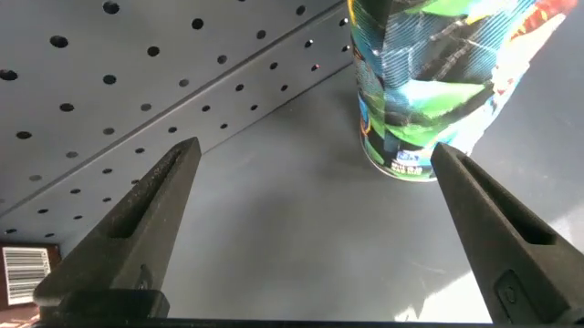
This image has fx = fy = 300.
sensor-to-point (97, 182) distance (inches) = 8
estimated depth of point (250, 114) (inches) = 8
depth offset point (70, 238) relative to point (542, 304) (inches) = 6
